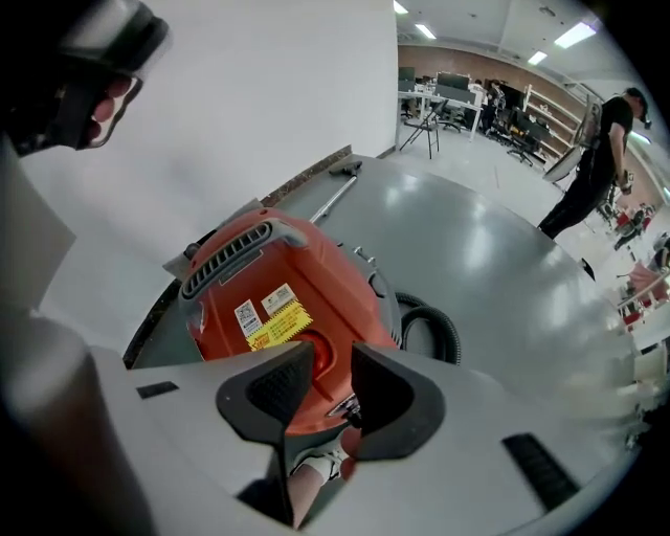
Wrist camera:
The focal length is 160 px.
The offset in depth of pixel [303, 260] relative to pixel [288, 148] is -65 cm.
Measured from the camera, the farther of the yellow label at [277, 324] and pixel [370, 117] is pixel [370, 117].
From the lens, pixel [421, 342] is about 44 cm away.
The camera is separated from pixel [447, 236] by 66 cm.
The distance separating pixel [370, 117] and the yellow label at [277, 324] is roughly 183 cm.
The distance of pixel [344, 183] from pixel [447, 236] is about 70 cm.
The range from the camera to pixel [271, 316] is 15 cm.
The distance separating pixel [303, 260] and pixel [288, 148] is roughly 99 cm.
